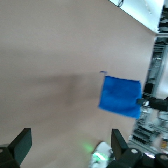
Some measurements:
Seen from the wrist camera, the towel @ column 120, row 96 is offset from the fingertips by 18 cm right.
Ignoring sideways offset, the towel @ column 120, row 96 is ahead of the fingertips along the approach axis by 39 cm.
